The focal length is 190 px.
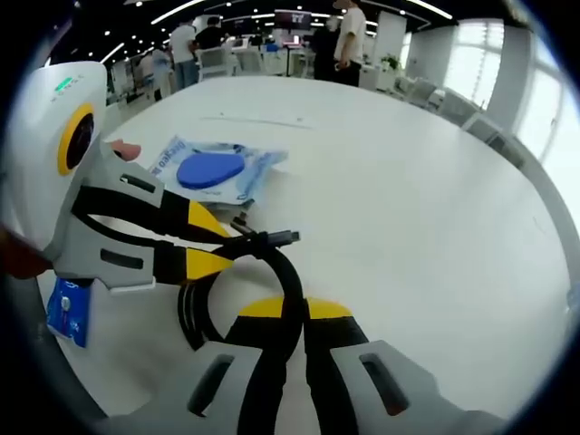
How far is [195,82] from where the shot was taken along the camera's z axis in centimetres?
215.3

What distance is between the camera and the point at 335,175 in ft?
0.852

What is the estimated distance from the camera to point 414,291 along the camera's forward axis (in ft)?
0.502

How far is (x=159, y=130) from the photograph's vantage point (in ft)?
1.233

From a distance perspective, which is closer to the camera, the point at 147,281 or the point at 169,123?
the point at 147,281

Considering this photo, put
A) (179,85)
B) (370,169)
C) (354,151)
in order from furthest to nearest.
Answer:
(179,85), (354,151), (370,169)

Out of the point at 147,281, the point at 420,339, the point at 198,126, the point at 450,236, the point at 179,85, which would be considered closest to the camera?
the point at 147,281

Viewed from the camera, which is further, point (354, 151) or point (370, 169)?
point (354, 151)

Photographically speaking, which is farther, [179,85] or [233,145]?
[179,85]

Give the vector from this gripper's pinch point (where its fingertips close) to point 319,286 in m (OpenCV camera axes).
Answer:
(0.011, 0.008, 0.031)

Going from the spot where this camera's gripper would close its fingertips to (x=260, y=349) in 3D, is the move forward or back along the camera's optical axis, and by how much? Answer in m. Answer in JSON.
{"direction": "back", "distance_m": 0.071}

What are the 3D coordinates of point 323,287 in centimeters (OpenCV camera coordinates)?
(2.6, 6.5, 15.9)

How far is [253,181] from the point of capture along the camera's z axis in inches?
7.88

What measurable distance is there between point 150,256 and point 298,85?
770mm

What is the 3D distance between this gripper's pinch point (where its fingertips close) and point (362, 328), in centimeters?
6.2

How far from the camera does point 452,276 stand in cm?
15.9

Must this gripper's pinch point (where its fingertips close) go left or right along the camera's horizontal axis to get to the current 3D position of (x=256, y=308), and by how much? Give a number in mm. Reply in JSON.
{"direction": "left", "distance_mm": 30}

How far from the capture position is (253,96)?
511mm

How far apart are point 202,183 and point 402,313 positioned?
259 millimetres

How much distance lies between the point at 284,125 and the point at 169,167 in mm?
232

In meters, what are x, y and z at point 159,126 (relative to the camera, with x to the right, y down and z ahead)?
(-0.365, -0.239, 0.390)

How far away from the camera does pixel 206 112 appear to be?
16.71 inches

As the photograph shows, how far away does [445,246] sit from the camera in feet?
0.615

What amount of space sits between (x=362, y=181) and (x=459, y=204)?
0.193 metres

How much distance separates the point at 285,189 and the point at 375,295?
0.520 ft

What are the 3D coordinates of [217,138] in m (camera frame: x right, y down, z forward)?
(-0.146, -0.144, 0.325)

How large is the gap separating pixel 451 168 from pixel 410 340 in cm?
38.8
